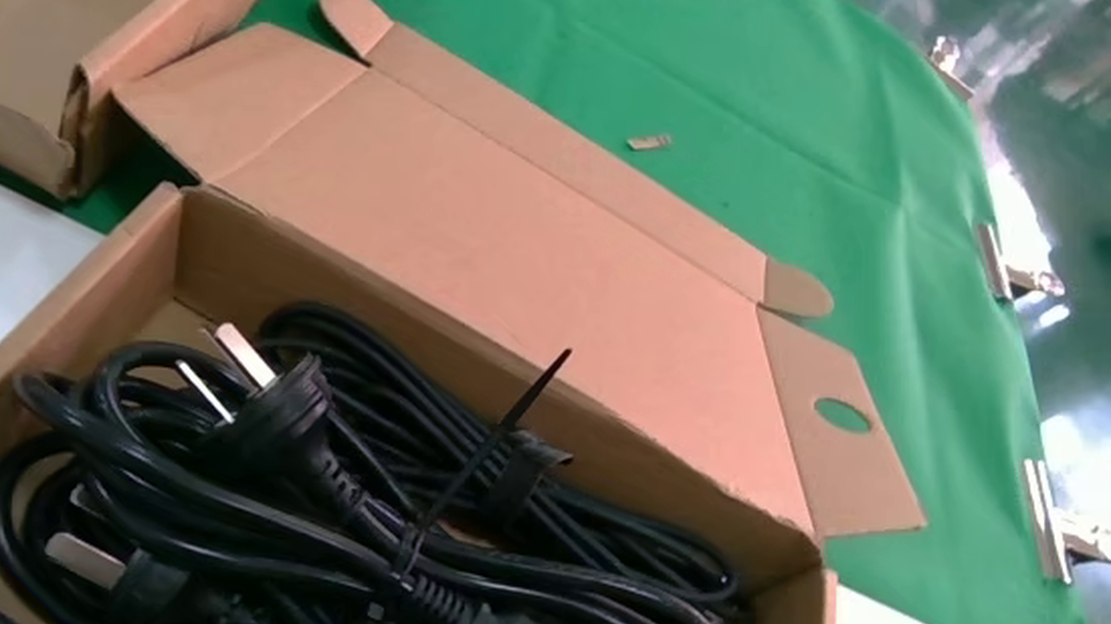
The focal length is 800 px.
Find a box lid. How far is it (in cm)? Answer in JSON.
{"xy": [398, 160], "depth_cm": 32.3}
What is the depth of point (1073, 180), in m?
3.19
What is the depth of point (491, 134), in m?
0.39
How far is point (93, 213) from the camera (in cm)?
27.8
